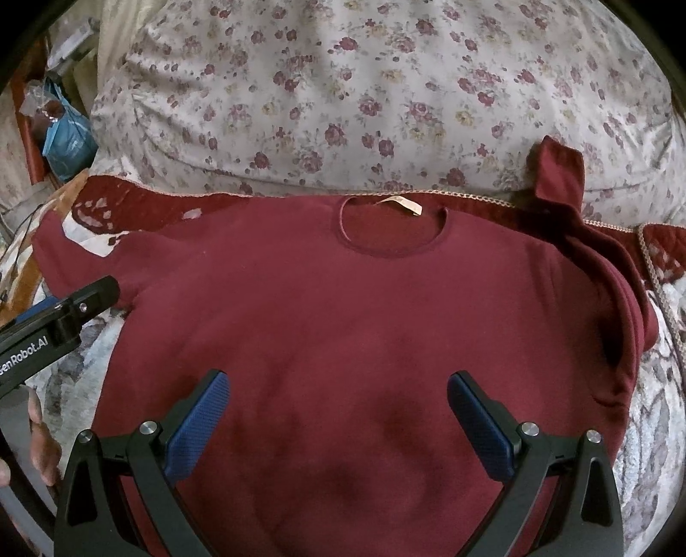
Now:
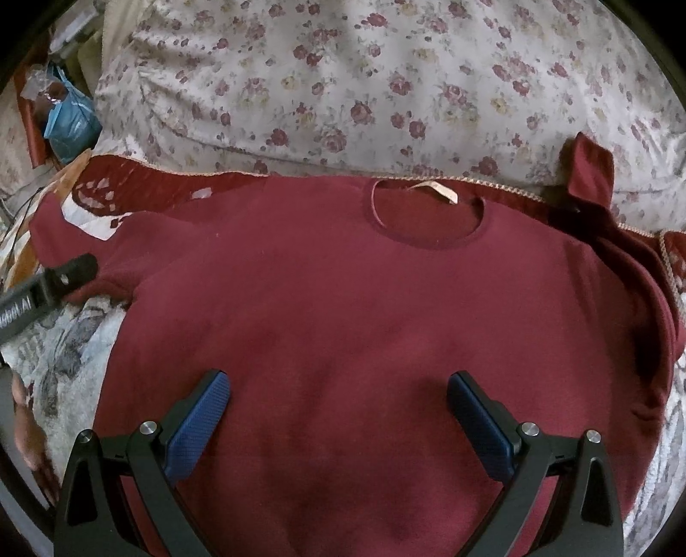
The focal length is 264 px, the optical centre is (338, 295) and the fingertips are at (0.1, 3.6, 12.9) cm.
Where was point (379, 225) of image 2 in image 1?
[345, 239]
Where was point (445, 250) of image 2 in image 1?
[404, 258]
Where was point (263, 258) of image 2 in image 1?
[244, 270]
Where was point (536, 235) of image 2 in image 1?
[497, 238]
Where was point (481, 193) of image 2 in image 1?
[448, 204]
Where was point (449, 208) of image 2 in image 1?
[412, 219]
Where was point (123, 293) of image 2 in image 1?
[122, 303]
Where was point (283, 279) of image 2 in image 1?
[261, 288]
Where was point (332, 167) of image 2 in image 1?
[310, 187]
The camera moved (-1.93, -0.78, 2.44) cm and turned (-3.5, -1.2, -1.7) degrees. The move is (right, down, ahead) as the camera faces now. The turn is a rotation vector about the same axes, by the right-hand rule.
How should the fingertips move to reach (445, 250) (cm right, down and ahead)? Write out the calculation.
Same point in image 1: (404, 258)
Lens distortion: too large to triangulate
Depth by eye ≈ 17.6 cm
Right of the camera ≈ 7.6 cm
Down from the camera ≈ -3.3 cm
Offset = (right, down, depth) - fingertips = (7.6, -3.3, 17.6) - (0.1, 3.6, 12.9) = (7.5, -6.9, 4.7) cm
Between the fingers? no
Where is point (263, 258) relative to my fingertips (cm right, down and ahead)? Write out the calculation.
Same point in image 1: (244, 270)
Lens distortion: too large to triangulate
Depth by eye ≈ 17.5 cm
Right of the camera ≈ -5.1 cm
Down from the camera ≈ -2.6 cm
Offset = (right, down, depth) - fingertips = (-5.1, -2.6, 17.5) - (0.1, 3.6, 12.9) = (-5.2, -6.2, 4.6) cm
Between the fingers? no
